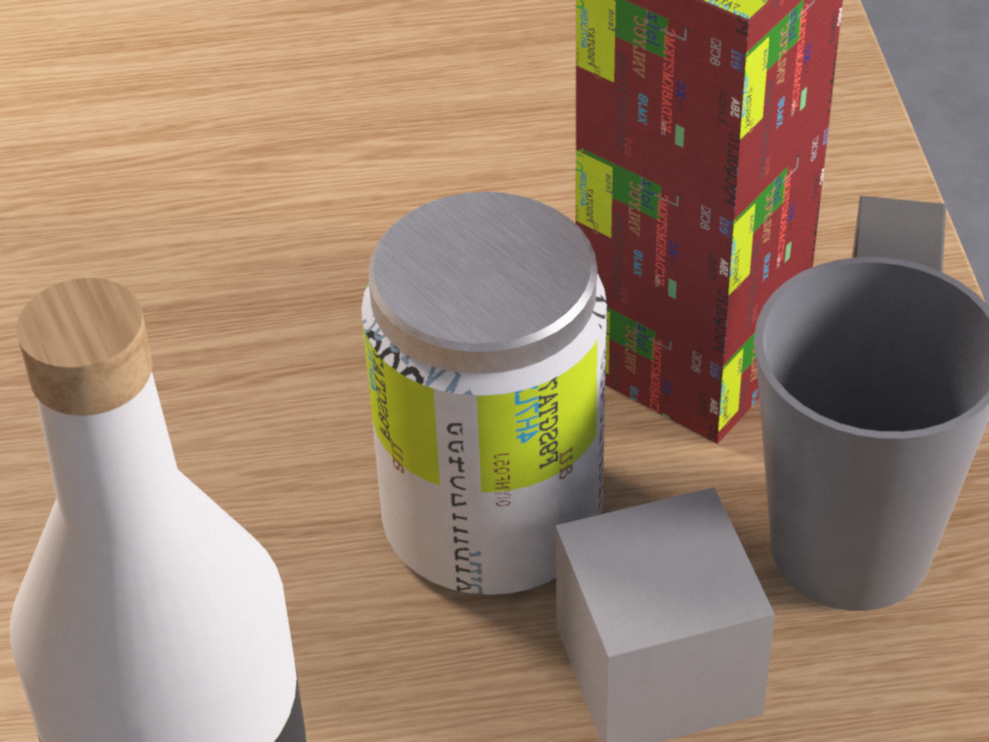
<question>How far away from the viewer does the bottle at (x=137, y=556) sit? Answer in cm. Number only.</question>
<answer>56.1</answer>
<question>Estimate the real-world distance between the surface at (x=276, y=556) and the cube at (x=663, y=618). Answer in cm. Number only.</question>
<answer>17.5</answer>
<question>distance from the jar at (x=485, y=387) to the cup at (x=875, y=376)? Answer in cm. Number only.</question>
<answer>16.8</answer>
